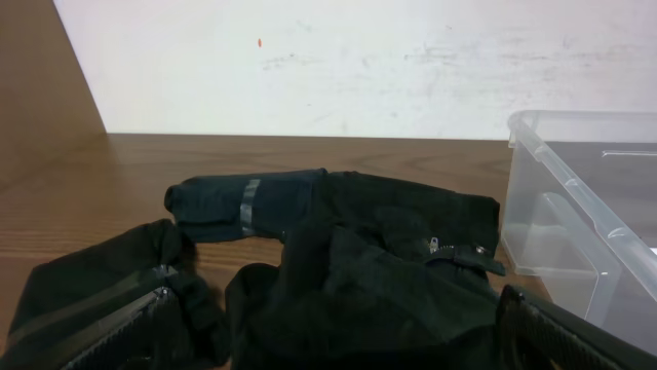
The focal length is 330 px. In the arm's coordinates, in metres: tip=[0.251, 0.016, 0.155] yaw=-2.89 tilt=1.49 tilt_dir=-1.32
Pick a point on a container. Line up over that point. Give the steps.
Container: pixel (593, 253)
Spot straight below the gripper: below the image
Offset right in the image ≈ 0.157 m
Offset up in the image ≈ 0.084 m
Image right, in the arm's axes = (cos(yaw), sin(yaw)) = (cos(-2.89), sin(-2.89)) = (-0.969, -0.249)
Image up, in the arm's axes = (-sin(yaw), cos(yaw)) = (0.249, -0.969)
Move = offset right × image right + offset up × image up = 0.157 × (-0.969, -0.249) + 0.084 × (0.249, -0.969) = (-0.131, -0.120) m
New position = tip + move = (0.251, 0.016) + (-0.131, -0.120) = (0.120, -0.104) m
Length of the move = √((-0.131)² + (-0.120)²) = 0.178 m
Already lined up (within 0.02 m)? 0.178 ≥ 0.02, so no
